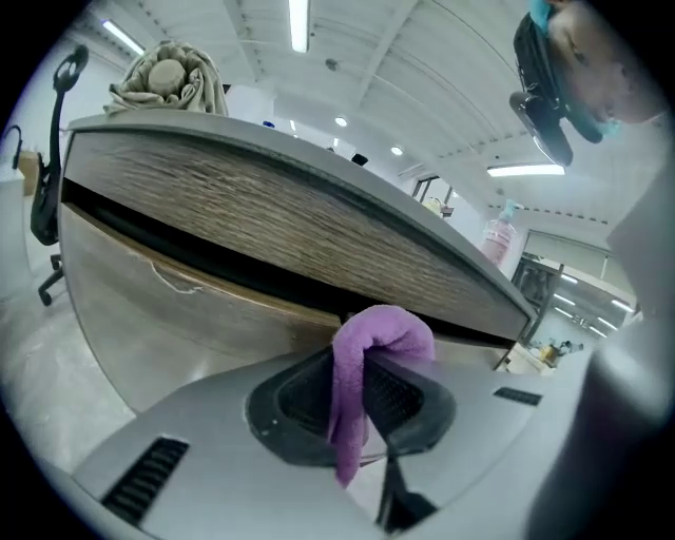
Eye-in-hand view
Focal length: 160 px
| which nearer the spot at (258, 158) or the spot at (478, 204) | spot at (258, 158) |
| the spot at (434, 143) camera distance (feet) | 7 |
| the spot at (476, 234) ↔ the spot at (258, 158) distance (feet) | 15 |
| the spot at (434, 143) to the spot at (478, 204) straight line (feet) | 6 |
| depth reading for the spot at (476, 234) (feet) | 10 |
